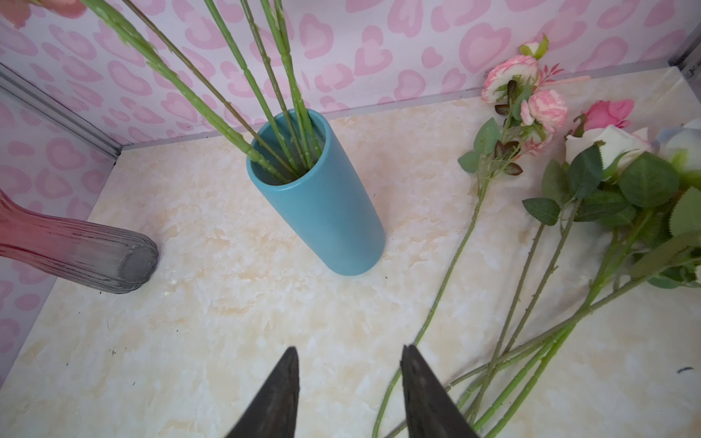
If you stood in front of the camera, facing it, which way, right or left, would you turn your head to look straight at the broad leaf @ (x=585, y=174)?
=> left
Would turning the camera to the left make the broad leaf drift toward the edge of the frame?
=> yes
